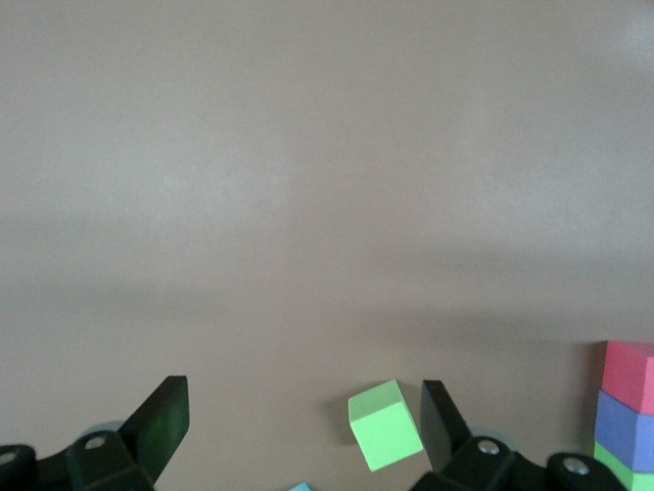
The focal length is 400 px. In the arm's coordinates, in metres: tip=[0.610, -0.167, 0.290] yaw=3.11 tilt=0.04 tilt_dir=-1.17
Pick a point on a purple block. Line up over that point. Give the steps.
Purple block: pixel (623, 430)
Going straight down, the gripper lands at: (326, 291)
Gap right in the image ≈ 0.316 m
Gap up in the image ≈ -0.147 m
Image right, in the arm's axes = (cos(yaw), sin(yaw)) = (cos(3.11), sin(3.11)) = (-1.000, 0.032)
Image up, in the arm's axes = (-sin(yaw), cos(yaw)) = (-0.032, -1.000)
Move = gap right · image right + gap up · image up = 0.316 · (-1.000, 0.032) + (-0.147) · (-0.032, -1.000) = (-0.311, 0.157) m
Goal = tip + move = (0.610, -0.167) + (-0.311, 0.157) = (0.299, -0.010) m
Distance to move = √((-0.311)² + 0.157²) = 0.348 m
Lined up already (within 0.02 m)? 0.348 ≥ 0.02, so no
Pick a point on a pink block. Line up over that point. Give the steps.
Pink block: pixel (627, 381)
Going straight down, the gripper lands at: (326, 291)
Gap right in the image ≈ 0.321 m
Gap up in the image ≈ -0.094 m
Image right, in the arm's axes = (cos(yaw), sin(yaw)) = (cos(3.11), sin(3.11)) = (-1.000, 0.032)
Image up, in the arm's axes = (-sin(yaw), cos(yaw)) = (-0.032, -1.000)
Move = gap right · image right + gap up · image up = 0.321 · (-1.000, 0.032) + (-0.094) · (-0.032, -1.000) = (-0.318, 0.104) m
Goal = tip + move = (0.610, -0.167) + (-0.318, 0.104) = (0.292, -0.063) m
Distance to move = √((-0.318)² + 0.104²) = 0.335 m
Lined up already (within 0.02 m)? 0.335 ≥ 0.02, so no
